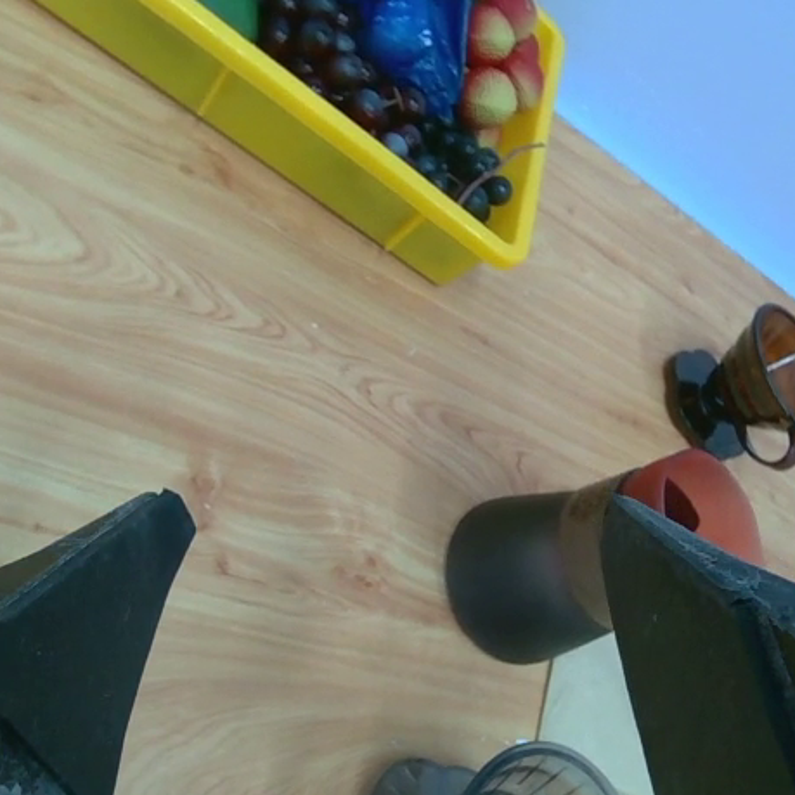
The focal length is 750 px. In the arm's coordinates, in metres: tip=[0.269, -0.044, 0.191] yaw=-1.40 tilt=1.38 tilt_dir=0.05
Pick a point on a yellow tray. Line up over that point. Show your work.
Yellow tray: pixel (165, 35)
Going straight down, the gripper lands at: (115, 642)
Error right in the image ≈ -0.037 m (measured in the arm's xy plane; from this camera angle, the point appears right of the landing spot)
Error up in the image ≈ 0.271 m
Image right, in the arm's axes = (cos(yaw), sin(yaw)) = (cos(-1.40), sin(-1.40)) = (0.170, -0.985)
Image up, in the arm's axes = (-sin(yaw), cos(yaw)) = (0.985, 0.170)
Move = error right × image right + error up × image up = -0.037 × (0.170, -0.985) + 0.271 × (0.985, 0.170) = (0.261, 0.083) m
Goal = tip + move = (0.269, -0.044) + (0.261, 0.083) = (0.530, 0.039) m
Length of the move = √(0.261² + 0.083²) = 0.274 m
Lined up already (within 0.02 m)? 0.274 ≥ 0.02, so no
